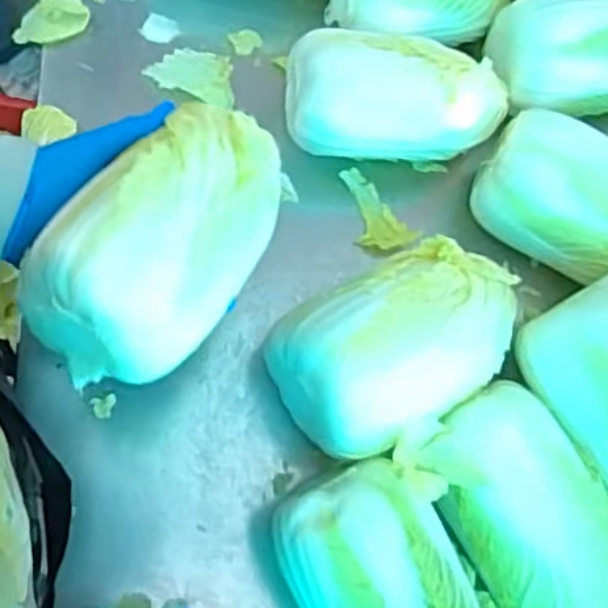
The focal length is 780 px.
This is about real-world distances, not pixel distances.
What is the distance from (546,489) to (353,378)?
13.6 cm

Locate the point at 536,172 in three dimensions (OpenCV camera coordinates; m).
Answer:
(0.162, -0.094, 0.567)

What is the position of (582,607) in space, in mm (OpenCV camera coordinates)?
(163, 179, 515)

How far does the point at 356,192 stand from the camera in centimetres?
61.4

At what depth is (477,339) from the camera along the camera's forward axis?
1.699ft

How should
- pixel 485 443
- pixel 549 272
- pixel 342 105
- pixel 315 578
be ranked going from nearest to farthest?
pixel 315 578, pixel 485 443, pixel 342 105, pixel 549 272

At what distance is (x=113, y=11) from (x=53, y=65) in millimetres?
71

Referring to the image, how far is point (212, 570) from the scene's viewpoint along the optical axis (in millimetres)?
524

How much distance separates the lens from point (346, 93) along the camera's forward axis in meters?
0.558

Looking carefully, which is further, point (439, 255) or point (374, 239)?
point (374, 239)

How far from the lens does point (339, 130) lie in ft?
1.848

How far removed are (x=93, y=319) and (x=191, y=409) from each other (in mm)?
201

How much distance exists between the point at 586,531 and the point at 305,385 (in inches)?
7.48

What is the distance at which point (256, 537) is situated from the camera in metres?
0.539

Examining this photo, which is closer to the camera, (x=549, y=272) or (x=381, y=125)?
(x=381, y=125)

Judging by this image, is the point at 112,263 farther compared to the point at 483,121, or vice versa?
the point at 483,121

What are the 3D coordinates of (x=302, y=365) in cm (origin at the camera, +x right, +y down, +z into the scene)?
(-0.2, 3.7, 48.8)

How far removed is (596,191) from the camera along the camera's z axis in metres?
0.565

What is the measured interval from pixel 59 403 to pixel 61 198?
0.619ft

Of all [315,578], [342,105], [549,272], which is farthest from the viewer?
[549,272]

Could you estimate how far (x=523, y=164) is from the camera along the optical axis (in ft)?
1.866

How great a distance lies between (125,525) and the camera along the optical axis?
521mm

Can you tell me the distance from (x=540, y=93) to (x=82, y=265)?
41.0 centimetres
